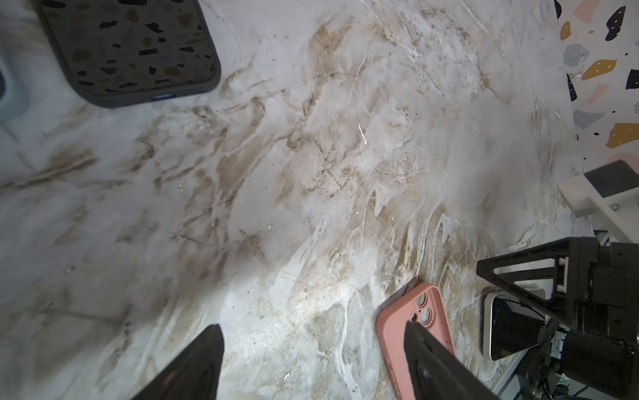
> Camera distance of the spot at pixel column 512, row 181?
305 mm
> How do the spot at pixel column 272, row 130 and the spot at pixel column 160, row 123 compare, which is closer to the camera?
the spot at pixel column 160, row 123
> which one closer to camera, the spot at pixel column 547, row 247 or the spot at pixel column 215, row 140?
the spot at pixel column 215, row 140
